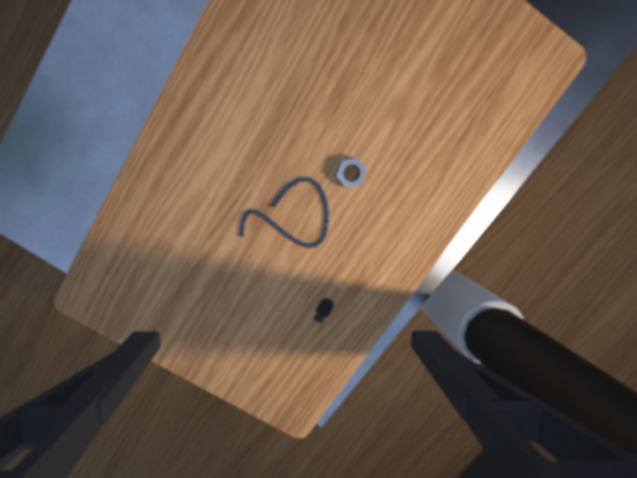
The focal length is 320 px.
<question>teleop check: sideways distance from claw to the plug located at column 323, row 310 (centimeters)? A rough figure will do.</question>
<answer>Right by 5 centimeters</answer>
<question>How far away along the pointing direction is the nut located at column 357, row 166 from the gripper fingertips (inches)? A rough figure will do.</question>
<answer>11 inches</answer>
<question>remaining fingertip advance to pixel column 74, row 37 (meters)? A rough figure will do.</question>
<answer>0.30 meters</answer>
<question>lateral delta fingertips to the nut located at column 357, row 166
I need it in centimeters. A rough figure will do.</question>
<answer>Right by 8 centimeters</answer>
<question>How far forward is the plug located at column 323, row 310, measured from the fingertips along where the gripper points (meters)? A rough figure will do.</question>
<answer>0.28 meters</answer>
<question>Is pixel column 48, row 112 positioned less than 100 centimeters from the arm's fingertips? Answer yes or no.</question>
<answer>Yes</answer>
